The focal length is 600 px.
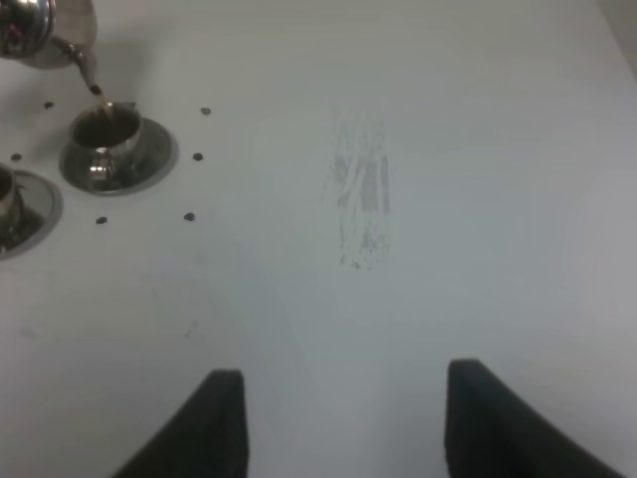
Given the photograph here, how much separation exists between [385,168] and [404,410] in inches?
7.93

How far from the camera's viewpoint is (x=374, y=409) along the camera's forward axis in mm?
349

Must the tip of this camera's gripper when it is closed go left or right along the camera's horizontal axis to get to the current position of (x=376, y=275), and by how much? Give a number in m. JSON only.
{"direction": "right", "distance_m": 0.037}

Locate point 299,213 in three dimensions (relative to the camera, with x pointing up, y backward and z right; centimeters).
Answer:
(2.2, -45.0, -1.3)

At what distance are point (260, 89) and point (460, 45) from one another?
0.648 feet

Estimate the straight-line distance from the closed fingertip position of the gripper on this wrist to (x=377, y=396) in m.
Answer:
0.244

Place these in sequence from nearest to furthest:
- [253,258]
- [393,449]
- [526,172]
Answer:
[393,449], [253,258], [526,172]

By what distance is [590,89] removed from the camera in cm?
52.6

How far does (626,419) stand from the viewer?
96 mm

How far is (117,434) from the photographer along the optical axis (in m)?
0.112

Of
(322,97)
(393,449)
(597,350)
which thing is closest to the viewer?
(393,449)

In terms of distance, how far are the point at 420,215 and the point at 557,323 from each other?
0.395ft

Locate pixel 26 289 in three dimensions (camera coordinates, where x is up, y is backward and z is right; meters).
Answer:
(-0.032, -0.416, -0.199)

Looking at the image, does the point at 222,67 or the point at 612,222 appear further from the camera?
the point at 222,67

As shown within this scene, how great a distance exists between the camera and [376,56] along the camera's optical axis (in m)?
0.574

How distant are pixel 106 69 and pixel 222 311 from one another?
310 millimetres

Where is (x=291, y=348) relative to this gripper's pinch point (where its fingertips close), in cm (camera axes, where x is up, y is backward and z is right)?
(-3.6, -25.8, -2.1)

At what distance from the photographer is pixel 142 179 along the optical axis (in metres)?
0.474

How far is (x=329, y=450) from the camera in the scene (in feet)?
1.100

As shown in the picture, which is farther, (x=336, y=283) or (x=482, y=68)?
(x=482, y=68)

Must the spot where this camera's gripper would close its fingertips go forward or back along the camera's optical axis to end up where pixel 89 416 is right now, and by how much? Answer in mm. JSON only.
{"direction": "back", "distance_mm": 19}

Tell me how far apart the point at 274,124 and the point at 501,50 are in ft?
0.757

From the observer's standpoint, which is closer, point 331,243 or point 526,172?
point 331,243

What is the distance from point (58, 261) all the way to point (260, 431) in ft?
0.652

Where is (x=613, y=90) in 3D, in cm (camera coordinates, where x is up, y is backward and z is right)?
(13.2, -52.3, 25.7)

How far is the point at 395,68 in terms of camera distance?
56.0 cm

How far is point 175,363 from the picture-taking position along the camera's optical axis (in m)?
0.374
